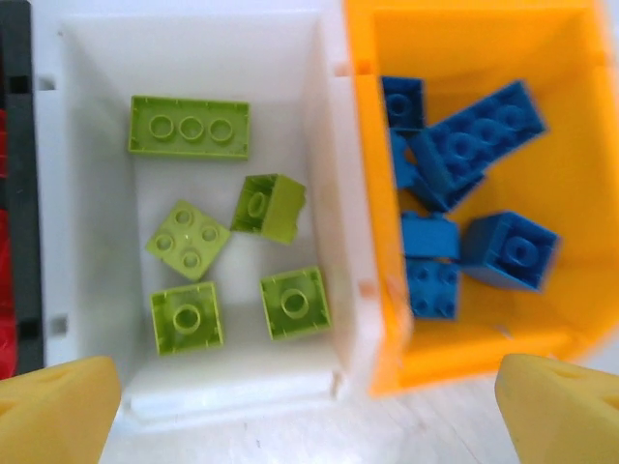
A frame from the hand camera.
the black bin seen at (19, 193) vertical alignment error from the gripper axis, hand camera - 0.026 metres up
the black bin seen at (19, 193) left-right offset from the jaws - 0.102 metres to the left
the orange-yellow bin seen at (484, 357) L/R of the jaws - right
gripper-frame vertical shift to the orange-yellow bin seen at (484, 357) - 0.061 metres down
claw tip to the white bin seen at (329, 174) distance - 0.097 metres
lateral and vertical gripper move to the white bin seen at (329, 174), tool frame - 0.011 metres to the right, 0.022 metres up
